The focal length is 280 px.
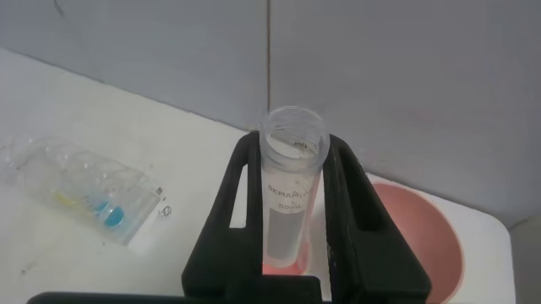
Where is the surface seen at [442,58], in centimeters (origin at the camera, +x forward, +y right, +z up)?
(27.6, 17.7, 9.8)

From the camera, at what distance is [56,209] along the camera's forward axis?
0.413 m

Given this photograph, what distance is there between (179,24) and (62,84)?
1.291 ft

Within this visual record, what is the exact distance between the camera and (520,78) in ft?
0.856

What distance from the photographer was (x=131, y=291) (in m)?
0.344

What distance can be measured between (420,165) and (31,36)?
2.602 feet

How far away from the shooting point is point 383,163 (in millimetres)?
424

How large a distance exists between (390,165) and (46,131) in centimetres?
61.6

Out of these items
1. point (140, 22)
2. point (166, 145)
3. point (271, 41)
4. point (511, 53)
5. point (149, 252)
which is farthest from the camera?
point (166, 145)

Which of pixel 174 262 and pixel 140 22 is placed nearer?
pixel 174 262

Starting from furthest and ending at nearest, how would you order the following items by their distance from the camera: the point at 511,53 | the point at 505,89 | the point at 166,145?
the point at 166,145, the point at 505,89, the point at 511,53

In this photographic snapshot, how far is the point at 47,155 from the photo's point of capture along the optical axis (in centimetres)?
46.7

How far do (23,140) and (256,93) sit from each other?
44.3cm

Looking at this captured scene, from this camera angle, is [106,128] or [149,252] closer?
[149,252]

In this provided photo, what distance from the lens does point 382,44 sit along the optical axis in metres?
0.290

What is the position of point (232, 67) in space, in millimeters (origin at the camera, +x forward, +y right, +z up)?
(405, -53, 130)

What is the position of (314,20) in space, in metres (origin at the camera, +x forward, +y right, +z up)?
(0.301, 0.051, 0.148)

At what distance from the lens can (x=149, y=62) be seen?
1.571ft

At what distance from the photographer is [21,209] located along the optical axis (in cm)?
41.4

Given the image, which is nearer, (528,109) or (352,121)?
(528,109)

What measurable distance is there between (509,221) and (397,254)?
0.474 m

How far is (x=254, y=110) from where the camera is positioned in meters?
0.457

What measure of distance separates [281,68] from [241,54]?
0.061 m
